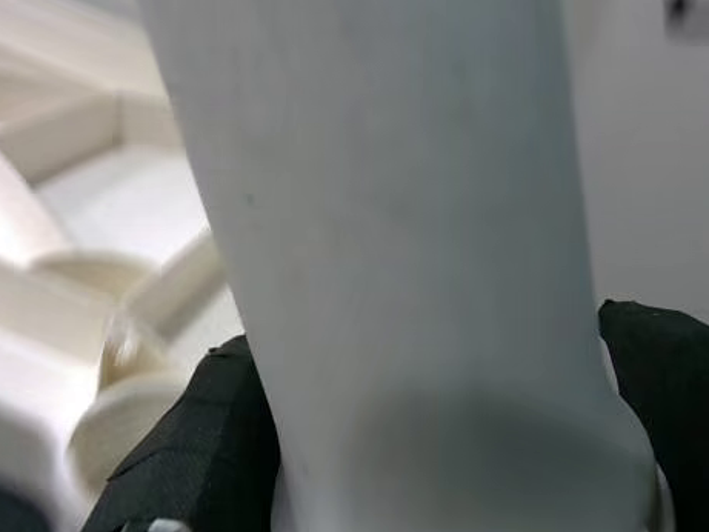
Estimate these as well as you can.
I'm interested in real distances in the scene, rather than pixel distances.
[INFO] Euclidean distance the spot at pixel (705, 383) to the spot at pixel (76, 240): 0.30 meters.
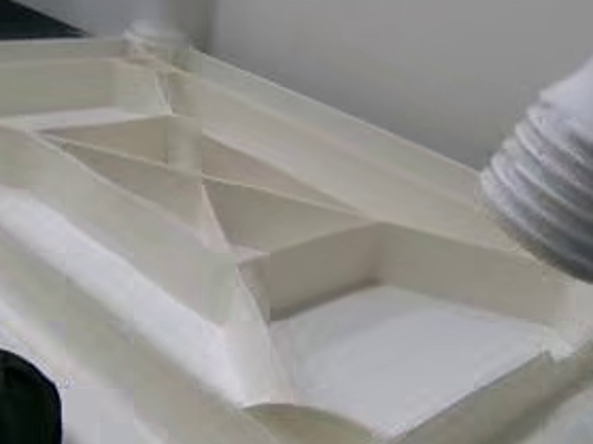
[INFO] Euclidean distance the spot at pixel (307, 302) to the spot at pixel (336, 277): 0.03 meters.
